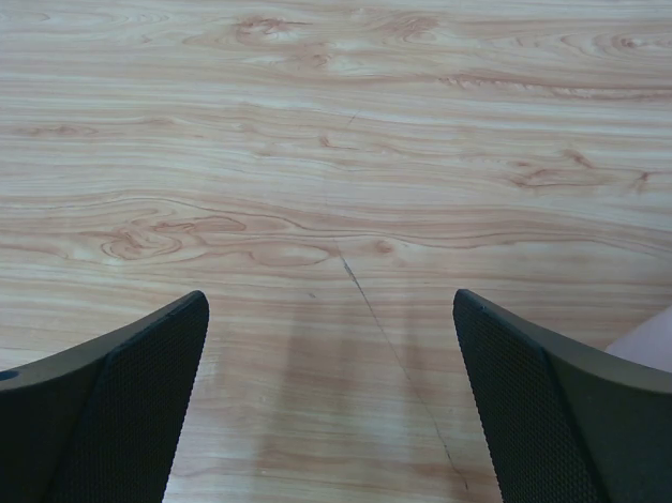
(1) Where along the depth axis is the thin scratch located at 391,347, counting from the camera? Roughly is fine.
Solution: around 21 cm
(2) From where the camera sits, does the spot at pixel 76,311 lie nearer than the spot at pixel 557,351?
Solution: no
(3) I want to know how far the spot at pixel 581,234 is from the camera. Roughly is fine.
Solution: around 24 cm
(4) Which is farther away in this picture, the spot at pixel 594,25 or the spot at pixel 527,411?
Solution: the spot at pixel 594,25
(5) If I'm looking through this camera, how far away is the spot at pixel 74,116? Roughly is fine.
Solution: around 28 cm
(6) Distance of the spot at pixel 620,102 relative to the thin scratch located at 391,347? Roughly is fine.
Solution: around 24 cm
